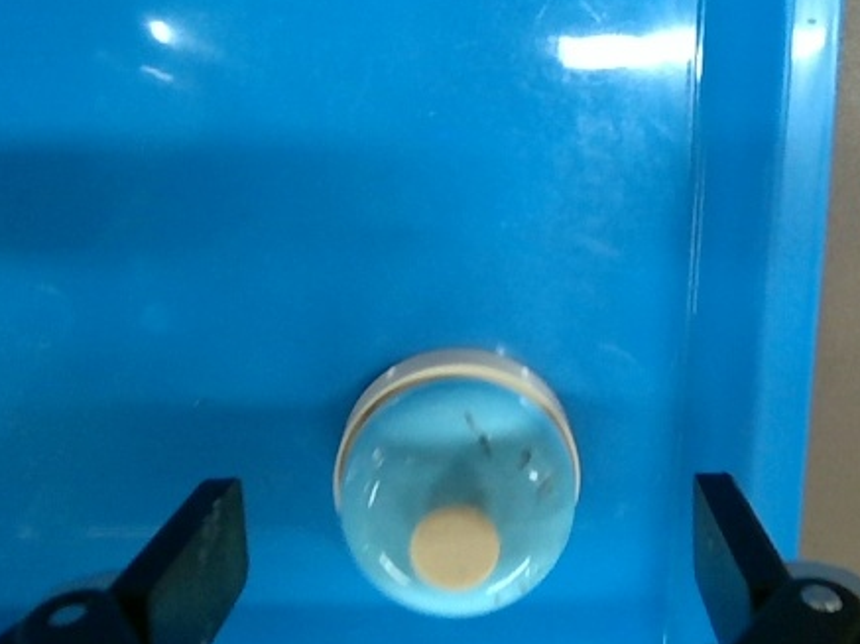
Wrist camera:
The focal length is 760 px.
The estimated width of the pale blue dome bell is 6 centimeters.
